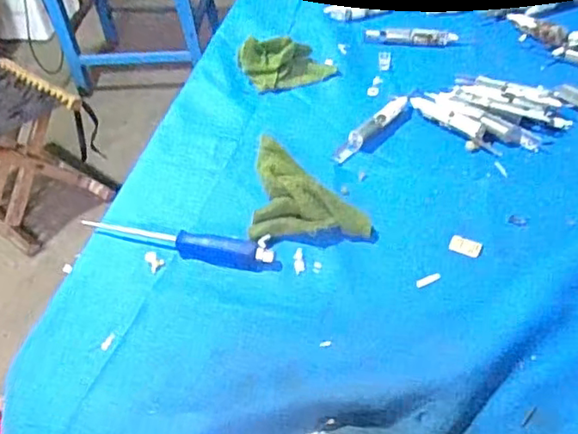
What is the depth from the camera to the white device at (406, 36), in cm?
78.0
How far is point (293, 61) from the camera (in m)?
0.71
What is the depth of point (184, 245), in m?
0.53
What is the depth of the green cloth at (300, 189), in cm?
56.8
